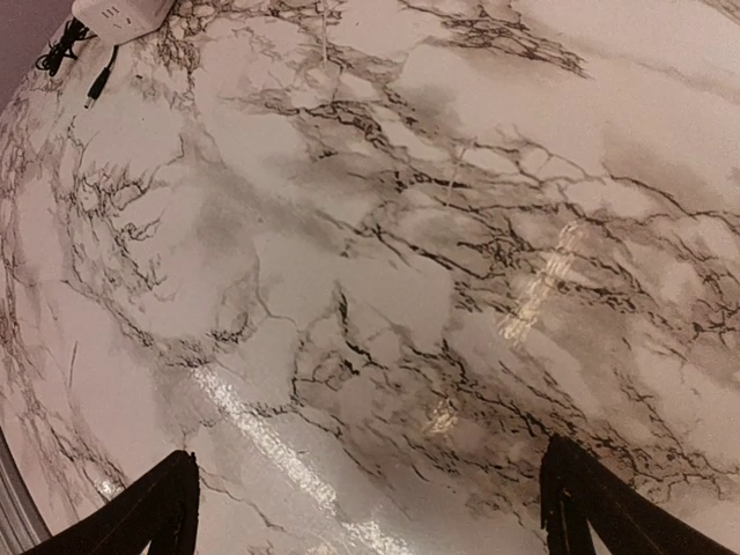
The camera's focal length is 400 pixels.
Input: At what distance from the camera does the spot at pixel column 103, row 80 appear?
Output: 235 mm
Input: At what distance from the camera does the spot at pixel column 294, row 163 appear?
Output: 163 mm
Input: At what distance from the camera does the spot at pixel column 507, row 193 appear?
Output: 133 mm
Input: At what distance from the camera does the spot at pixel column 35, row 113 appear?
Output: 280 mm
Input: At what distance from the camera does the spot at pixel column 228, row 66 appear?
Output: 192 mm
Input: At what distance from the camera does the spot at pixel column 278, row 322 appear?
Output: 149 mm
